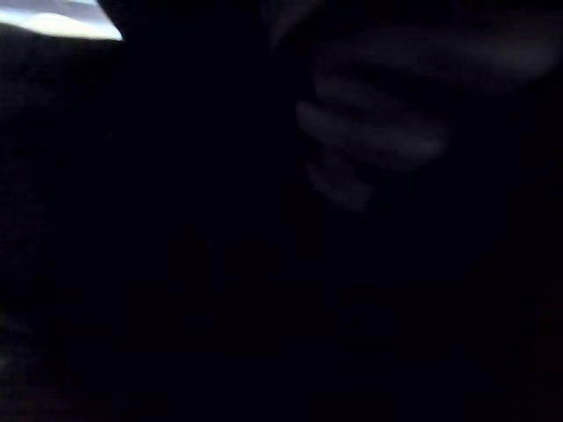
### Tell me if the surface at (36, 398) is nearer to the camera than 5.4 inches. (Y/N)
Y

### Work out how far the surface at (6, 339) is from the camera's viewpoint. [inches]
2.8 inches

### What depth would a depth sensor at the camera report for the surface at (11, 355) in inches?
2.7 inches

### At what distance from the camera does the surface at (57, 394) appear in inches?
2.5 inches

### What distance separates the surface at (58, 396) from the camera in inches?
2.5 inches

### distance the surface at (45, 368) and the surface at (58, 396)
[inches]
0.4 inches

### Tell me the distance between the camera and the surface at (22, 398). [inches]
2.4 inches

